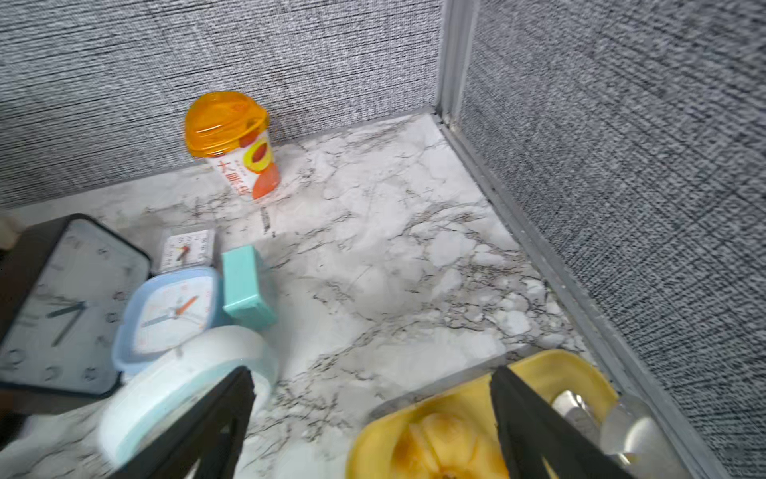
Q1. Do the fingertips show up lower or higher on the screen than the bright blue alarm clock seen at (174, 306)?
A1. lower

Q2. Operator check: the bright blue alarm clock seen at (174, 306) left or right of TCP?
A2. left

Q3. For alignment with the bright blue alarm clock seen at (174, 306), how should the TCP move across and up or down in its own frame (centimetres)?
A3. left 20.2; down 9.5

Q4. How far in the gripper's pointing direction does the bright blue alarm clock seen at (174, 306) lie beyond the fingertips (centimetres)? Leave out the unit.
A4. 14.6

